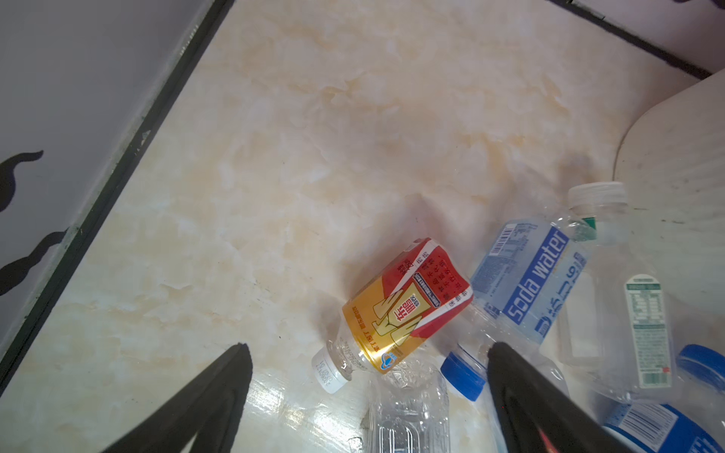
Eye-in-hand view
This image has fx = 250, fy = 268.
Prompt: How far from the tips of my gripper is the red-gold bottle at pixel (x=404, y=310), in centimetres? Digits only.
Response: 9.5

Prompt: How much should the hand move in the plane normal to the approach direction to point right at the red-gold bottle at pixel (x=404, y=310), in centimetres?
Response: right 2.9, down 5.2

